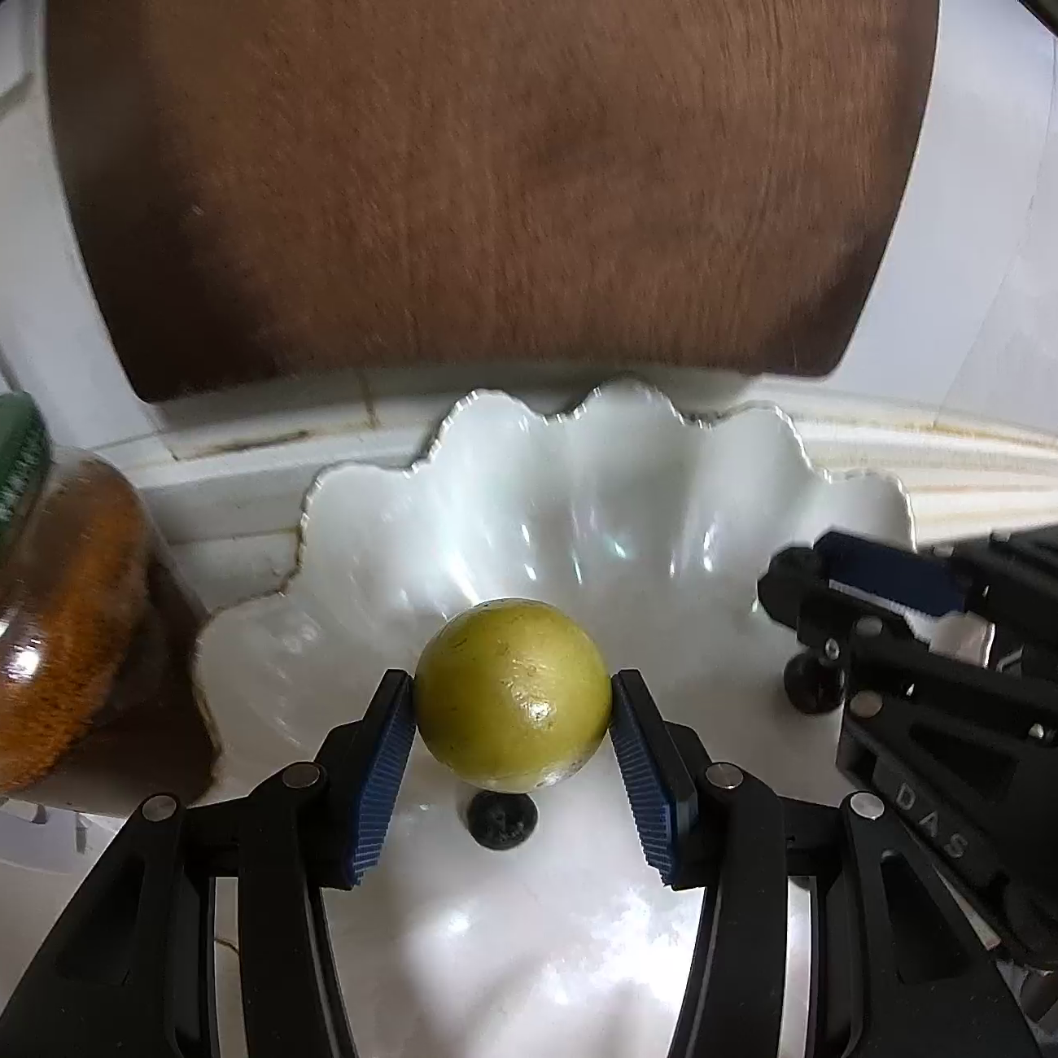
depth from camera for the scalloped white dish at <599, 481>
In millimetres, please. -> 190
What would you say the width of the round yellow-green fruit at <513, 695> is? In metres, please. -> 0.043
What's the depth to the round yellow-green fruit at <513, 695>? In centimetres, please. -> 9.8
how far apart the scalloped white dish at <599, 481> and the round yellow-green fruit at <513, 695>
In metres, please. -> 0.114
